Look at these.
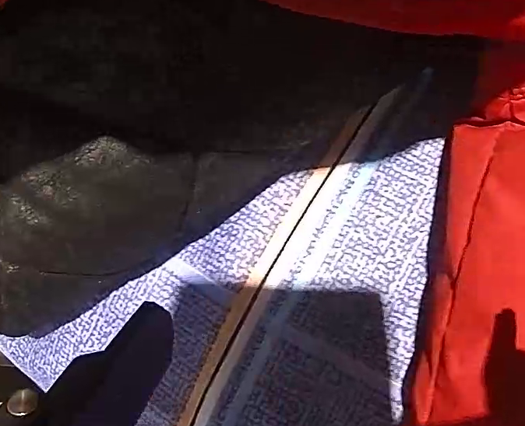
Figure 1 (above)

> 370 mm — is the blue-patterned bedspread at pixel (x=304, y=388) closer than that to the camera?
yes
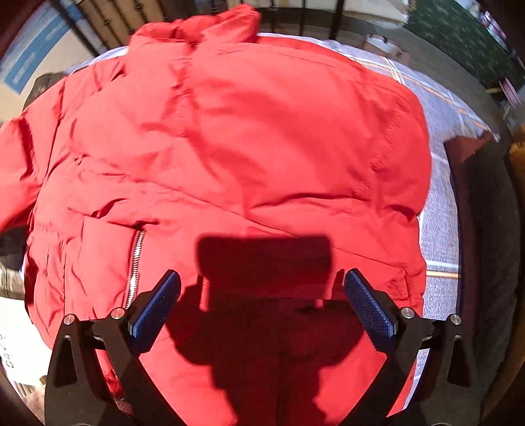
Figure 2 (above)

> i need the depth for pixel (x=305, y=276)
around 148 mm
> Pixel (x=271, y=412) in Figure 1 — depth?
around 191 mm
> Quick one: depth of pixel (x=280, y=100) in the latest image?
around 132 mm
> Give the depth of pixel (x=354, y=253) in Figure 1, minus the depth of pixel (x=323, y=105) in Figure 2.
69 mm
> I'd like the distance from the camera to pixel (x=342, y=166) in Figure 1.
around 207 mm
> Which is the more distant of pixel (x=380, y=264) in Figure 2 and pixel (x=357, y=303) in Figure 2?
pixel (x=380, y=264) in Figure 2
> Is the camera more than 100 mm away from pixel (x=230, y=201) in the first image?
yes
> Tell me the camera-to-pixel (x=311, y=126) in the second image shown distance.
around 136 mm
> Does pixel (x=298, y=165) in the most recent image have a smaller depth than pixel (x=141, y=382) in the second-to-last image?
no
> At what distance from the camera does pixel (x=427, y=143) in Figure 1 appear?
around 198 mm
